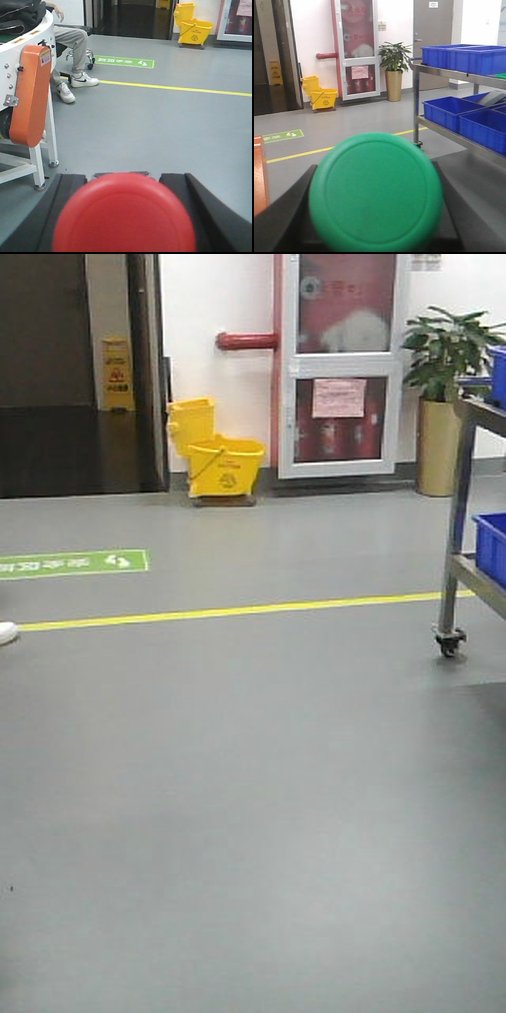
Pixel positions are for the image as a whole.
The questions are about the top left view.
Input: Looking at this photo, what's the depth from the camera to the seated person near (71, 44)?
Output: Around 2550 mm.
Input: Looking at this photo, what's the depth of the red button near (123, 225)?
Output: Around 80 mm.
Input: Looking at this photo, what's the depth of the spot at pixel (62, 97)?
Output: Around 2441 mm.
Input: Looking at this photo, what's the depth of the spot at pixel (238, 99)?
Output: Around 2584 mm.
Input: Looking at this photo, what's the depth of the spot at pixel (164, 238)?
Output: Around 78 mm.
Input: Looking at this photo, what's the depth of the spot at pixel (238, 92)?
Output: Around 2713 mm.
